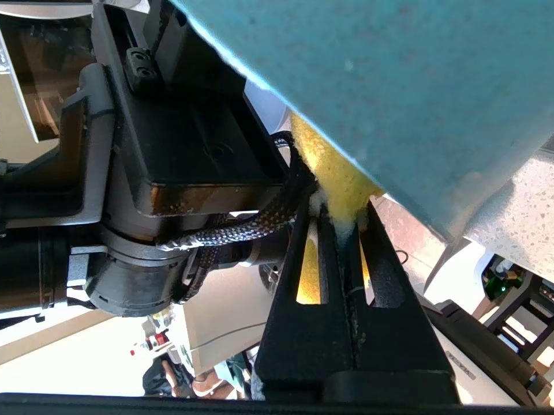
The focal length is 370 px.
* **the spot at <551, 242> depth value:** 28.3 cm
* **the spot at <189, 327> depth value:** 161.2 cm
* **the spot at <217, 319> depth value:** 168.3 cm
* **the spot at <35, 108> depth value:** 120.3 cm
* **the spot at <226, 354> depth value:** 161.7 cm
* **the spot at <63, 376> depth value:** 338.1 cm
